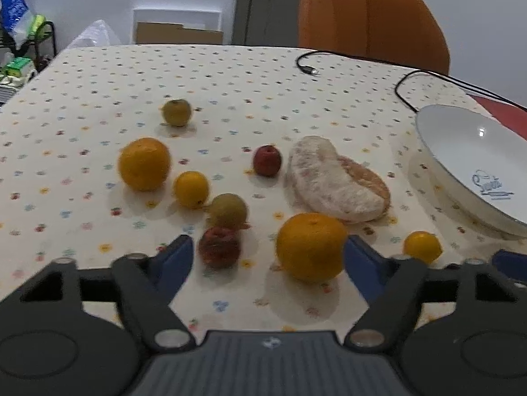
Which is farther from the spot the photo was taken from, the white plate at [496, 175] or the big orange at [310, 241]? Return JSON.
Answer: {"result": "white plate"}
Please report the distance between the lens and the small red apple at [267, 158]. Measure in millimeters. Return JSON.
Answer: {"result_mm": 259}
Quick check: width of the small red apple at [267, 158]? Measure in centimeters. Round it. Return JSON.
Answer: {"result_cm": 2}
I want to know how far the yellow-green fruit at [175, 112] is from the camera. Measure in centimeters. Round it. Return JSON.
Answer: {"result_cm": 29}
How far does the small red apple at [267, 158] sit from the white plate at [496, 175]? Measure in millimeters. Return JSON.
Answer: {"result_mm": 265}
